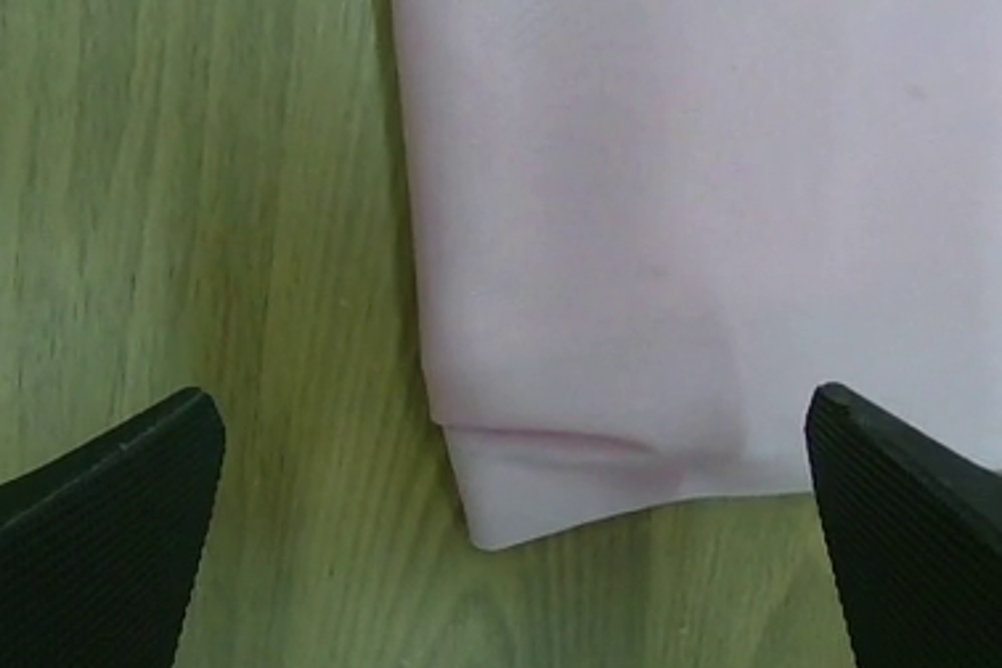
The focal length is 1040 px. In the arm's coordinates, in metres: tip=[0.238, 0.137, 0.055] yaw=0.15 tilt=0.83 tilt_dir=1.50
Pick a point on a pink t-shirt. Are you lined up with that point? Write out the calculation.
Pink t-shirt: at (891, 22)
Spot straight below the gripper: (476, 382)
Offset right in the picture ≈ 0.076 m
Offset up in the picture ≈ 0.061 m
Picture right, in the arm's axes = (cos(yaw), sin(yaw)) = (cos(0.15), sin(0.15)) = (0.989, 0.149)
Picture up, in the arm's axes = (-sin(yaw), cos(yaw)) = (-0.149, 0.989)
Move = offset right * picture right + offset up * picture up = 0.076 * (0.989, 0.149) + 0.061 * (-0.149, 0.989) = (0.066, 0.072) m
New position = tip + move = (0.238, 0.137) + (0.066, 0.072) = (0.304, 0.209) m
Distance to move = sqrt(0.066^2 + 0.072^2) = 0.098 m
Lined up (within 0.02 m)? 0.098 >= 0.02, so no
